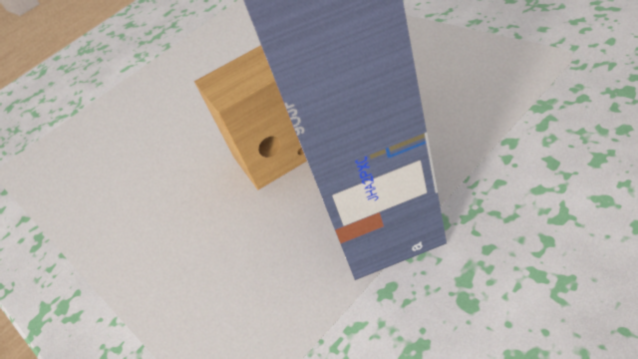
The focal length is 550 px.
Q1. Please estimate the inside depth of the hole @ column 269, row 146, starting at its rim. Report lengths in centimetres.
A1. Approximately 1.5 cm

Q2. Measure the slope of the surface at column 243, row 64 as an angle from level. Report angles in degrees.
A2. Approximately 0°

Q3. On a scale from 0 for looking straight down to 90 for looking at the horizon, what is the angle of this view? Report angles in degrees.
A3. Approximately 47°

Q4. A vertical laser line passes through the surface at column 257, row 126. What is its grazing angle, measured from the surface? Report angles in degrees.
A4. Approximately 0°

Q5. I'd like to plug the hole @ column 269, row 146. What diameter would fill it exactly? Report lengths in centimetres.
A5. Approximately 1.4 cm

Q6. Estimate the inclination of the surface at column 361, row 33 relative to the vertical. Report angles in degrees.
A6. Approximately 0°

